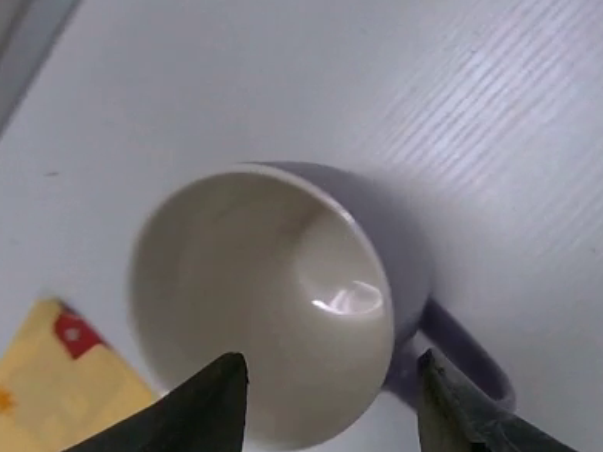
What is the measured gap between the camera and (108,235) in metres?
0.31

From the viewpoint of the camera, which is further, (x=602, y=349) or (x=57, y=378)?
(x=57, y=378)

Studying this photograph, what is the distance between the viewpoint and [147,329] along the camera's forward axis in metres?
0.18

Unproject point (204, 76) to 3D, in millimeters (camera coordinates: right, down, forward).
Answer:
(-43, -66, 285)

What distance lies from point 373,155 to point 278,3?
0.250ft

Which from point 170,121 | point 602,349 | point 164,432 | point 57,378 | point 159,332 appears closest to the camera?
point 164,432

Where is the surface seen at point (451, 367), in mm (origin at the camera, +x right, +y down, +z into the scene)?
(31, 30, 124)

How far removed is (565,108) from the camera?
23.0cm

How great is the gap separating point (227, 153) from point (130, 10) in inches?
3.19

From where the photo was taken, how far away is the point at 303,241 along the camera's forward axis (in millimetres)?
247

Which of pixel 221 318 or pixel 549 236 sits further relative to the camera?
pixel 549 236

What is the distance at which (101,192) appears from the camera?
31.0 centimetres

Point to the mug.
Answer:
[262,300]

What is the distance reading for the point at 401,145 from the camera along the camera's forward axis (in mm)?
254

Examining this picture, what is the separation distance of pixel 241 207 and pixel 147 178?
0.12m

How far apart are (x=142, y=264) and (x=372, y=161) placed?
0.12 metres

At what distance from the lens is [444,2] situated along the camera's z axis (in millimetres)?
244

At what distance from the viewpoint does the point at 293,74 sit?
0.882 ft
